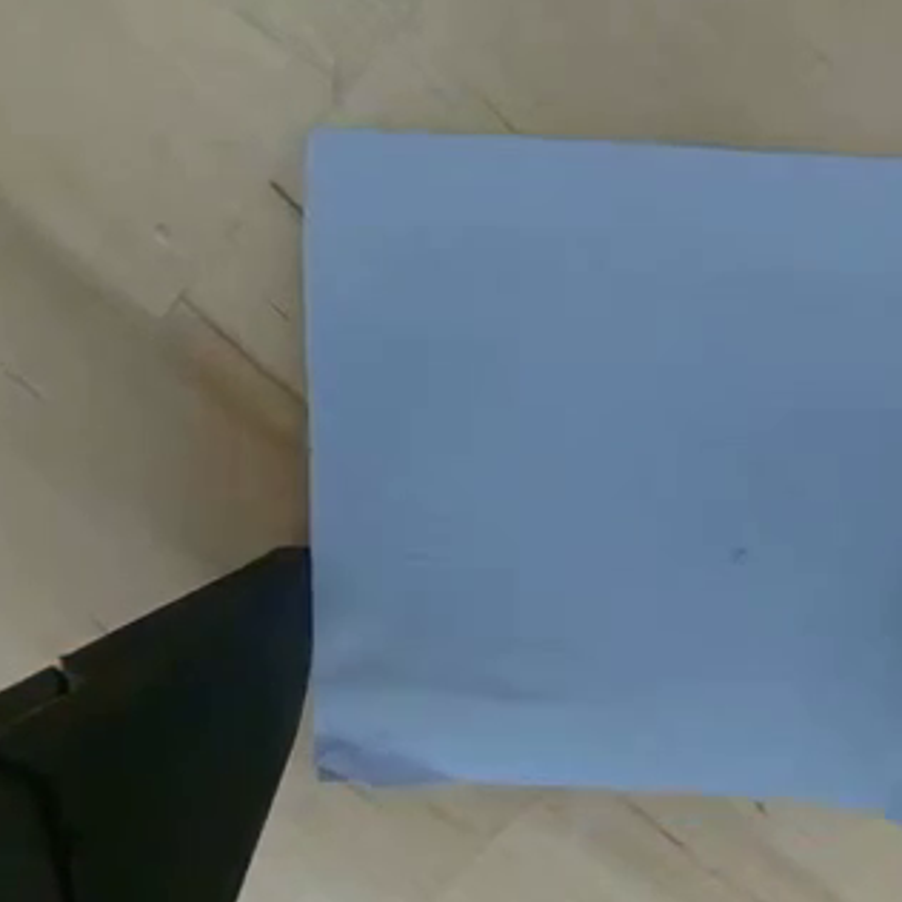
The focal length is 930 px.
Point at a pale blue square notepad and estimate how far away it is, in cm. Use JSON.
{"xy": [669, 463], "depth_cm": 10.0}
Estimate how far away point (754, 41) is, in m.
0.094
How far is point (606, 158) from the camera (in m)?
0.093
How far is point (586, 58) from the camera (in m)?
0.094
